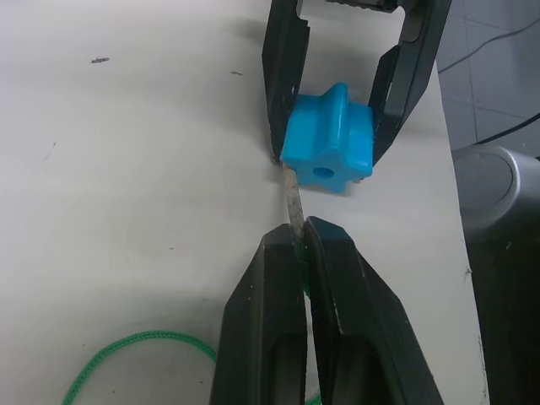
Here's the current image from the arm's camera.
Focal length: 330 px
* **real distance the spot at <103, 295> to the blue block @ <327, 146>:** 8.9 centimeters
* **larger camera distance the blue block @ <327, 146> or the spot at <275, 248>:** The blue block @ <327, 146>
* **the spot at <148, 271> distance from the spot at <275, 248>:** 5.7 centimeters
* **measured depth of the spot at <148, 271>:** 11.2 centimeters
